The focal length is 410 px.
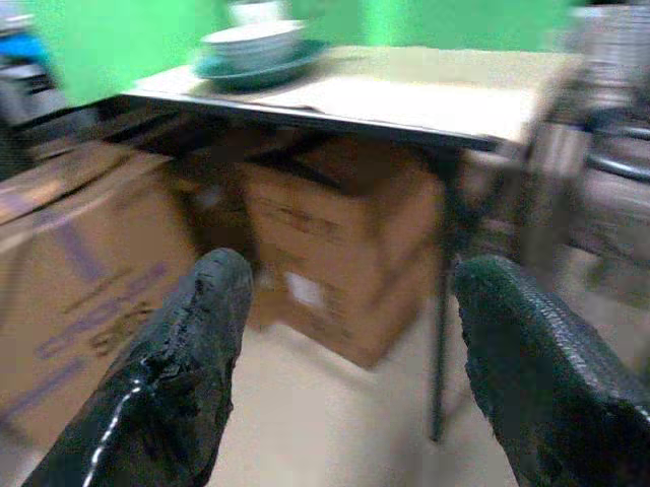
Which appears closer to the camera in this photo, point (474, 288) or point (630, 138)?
point (474, 288)

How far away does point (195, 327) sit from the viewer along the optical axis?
0.068 metres

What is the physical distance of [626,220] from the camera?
805 mm

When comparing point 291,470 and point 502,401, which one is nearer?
point 502,401

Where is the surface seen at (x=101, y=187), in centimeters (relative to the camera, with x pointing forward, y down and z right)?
(83.1, -10.4, -45.4)

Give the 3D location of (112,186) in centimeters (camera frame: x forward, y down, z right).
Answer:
(81.9, -10.4, -42.5)

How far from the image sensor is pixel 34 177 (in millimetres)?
920

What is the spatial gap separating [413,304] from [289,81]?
602mm

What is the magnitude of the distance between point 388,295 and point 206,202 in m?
0.465

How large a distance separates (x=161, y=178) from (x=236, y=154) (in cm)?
16.2

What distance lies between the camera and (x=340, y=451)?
0.823 meters

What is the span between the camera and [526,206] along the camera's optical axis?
1041 mm

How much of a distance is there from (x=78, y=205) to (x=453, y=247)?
68.6cm

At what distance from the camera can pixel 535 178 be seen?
1010mm

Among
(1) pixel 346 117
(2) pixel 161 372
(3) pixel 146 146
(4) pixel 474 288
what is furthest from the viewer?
(3) pixel 146 146

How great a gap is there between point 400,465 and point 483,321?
836 mm

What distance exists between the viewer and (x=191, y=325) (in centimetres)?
6.8

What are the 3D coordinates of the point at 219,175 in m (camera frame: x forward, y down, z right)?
(0.938, -0.144, -0.240)

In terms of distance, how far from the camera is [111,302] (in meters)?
0.830

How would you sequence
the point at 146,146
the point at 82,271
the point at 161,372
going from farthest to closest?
the point at 146,146 > the point at 82,271 > the point at 161,372

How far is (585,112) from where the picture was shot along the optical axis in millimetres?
937

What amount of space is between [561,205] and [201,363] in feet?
3.332
